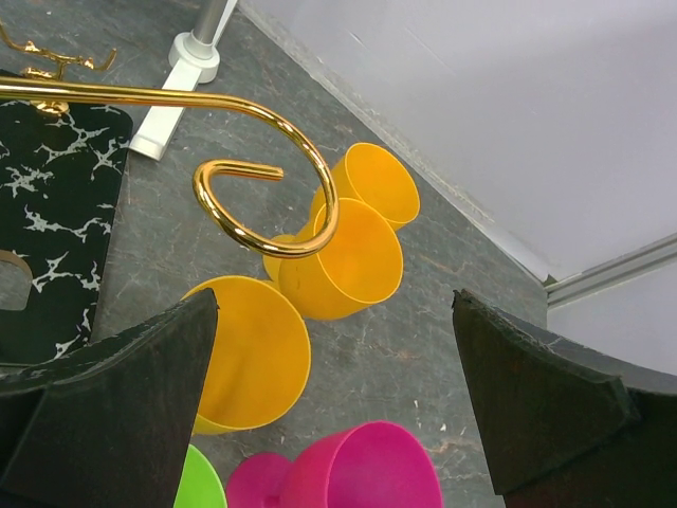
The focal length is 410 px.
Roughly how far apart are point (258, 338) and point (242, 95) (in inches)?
15.53

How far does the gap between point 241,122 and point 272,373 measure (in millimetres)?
373

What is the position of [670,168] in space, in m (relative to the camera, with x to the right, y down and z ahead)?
(0.484, -0.126, 0.595)

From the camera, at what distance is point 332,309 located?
305mm

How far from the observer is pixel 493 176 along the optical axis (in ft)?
2.273

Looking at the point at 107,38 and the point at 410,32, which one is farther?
the point at 410,32

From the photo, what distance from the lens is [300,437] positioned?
389 mm

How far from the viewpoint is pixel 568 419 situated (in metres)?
0.076

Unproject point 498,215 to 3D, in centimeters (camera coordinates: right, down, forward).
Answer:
(29.1, -7.2, 74.6)

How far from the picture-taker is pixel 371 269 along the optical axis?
0.343 metres

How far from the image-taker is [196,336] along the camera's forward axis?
0.128m

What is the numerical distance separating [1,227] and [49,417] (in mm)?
333

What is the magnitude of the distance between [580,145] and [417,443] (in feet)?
1.809

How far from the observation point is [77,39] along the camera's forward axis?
1.473 feet

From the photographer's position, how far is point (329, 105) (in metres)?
0.658

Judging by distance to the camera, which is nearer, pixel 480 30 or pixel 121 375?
pixel 121 375

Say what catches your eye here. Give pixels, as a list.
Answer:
- pink plastic glass (366, 465)

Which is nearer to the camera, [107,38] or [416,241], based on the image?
[107,38]
